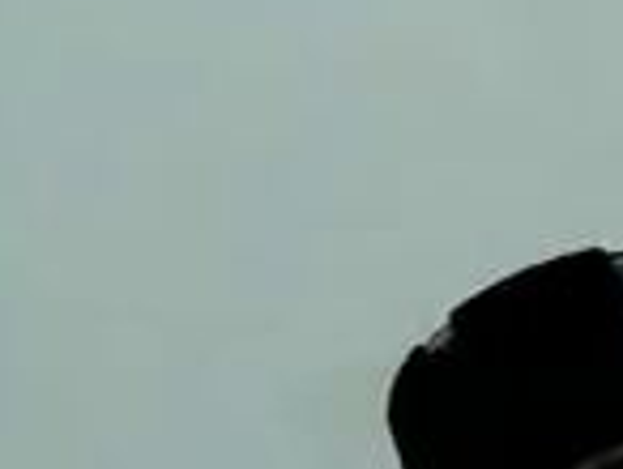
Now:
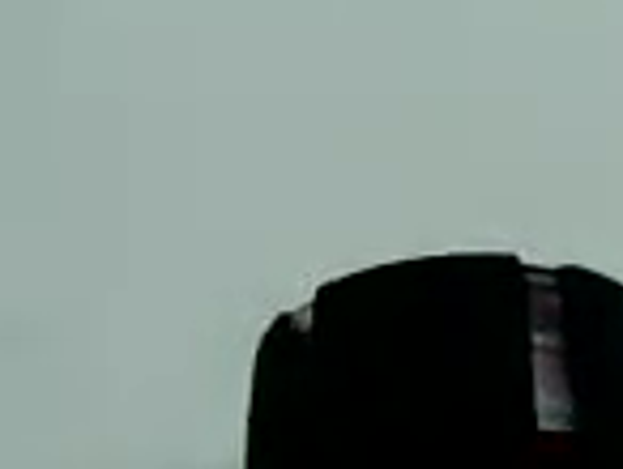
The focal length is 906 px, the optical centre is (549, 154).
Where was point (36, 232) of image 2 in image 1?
[95, 362]
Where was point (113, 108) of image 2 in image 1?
[125, 238]
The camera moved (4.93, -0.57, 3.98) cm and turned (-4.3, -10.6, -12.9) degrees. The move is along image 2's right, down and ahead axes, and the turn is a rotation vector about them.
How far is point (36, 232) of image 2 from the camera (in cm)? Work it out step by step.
In image 1: (95, 362)
Lens distortion: too large to triangulate
Depth ≈ 23.1 cm
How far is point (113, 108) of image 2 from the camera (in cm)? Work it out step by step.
In image 1: (125, 238)
Lens distortion: too large to triangulate
Depth ≈ 26.5 cm
